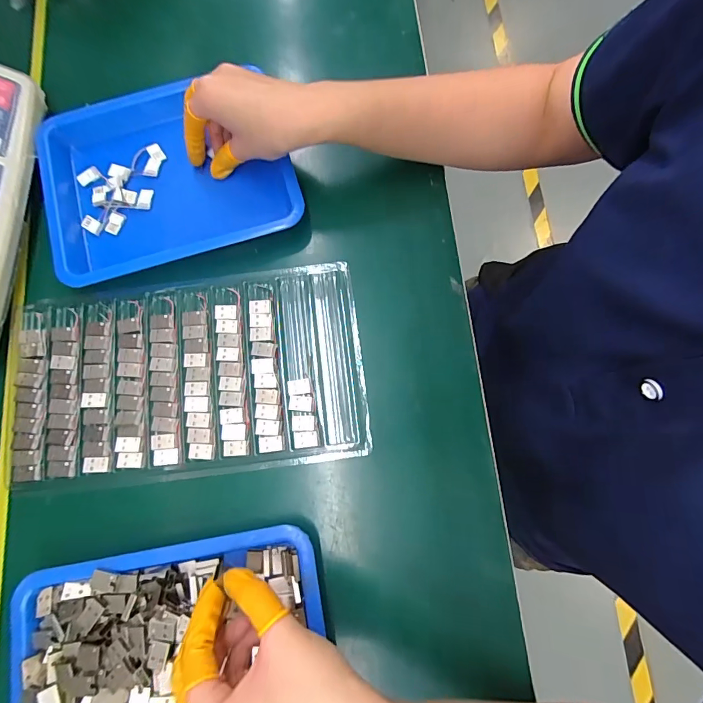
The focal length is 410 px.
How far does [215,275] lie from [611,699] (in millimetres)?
691

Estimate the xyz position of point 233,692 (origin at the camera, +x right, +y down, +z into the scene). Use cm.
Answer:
(-5.9, 17.2, 20.6)

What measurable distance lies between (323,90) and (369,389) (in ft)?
0.748

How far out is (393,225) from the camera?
1.227 ft

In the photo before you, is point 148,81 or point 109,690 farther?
point 148,81

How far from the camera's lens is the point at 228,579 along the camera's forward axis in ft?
0.814

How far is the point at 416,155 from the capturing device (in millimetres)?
351

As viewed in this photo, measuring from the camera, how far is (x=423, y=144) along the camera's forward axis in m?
0.342

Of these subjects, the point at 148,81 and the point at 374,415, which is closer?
the point at 374,415

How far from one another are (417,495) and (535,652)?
1.424 feet

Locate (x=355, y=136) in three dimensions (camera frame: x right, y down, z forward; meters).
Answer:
(0.003, -0.171, 0.325)

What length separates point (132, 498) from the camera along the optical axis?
0.325m

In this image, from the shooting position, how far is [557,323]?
0.261 meters

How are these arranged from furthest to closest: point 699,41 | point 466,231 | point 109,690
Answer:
point 466,231, point 109,690, point 699,41

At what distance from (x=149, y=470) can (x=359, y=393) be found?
17.8 cm

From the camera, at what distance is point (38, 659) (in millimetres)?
284

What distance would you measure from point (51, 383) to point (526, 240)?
1.151 meters

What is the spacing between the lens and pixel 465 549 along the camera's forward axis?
31.7 cm

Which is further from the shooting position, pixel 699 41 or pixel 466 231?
pixel 466 231

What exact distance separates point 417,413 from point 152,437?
215mm

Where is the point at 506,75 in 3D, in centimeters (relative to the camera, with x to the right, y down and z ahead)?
(12.4, -21.9, 32.6)

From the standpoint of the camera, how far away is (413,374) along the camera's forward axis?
0.342 metres

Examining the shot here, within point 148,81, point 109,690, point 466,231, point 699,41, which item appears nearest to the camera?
point 699,41
